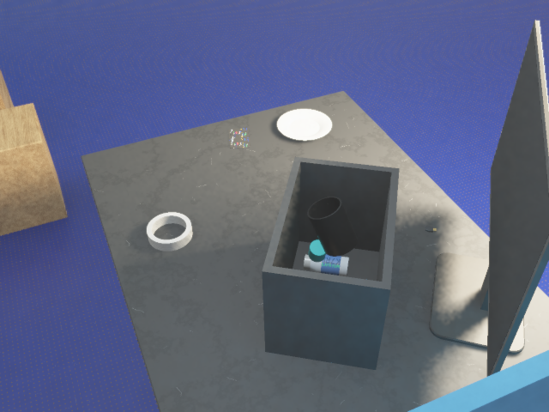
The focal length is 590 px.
Question: Could you work out the distance between the plate at (304, 124) and the card at (239, 138) (meters)? Roughly is fine.
Answer: Between the plate at (304, 124) and the card at (239, 138), the distance is 0.2 m.

Question: Give me the direct distance from the spot at (97, 99) to the bottle at (328, 265). I need it in meters. Roughly is fine.
Answer: The estimated distance from the bottle at (328, 265) to the spot at (97, 99) is 2.3 m.

Question: Say the depth of the plate at (304, 124). I need it in meters. Roughly is fine.
Answer: The picture puts the plate at (304, 124) at a depth of 1.6 m.

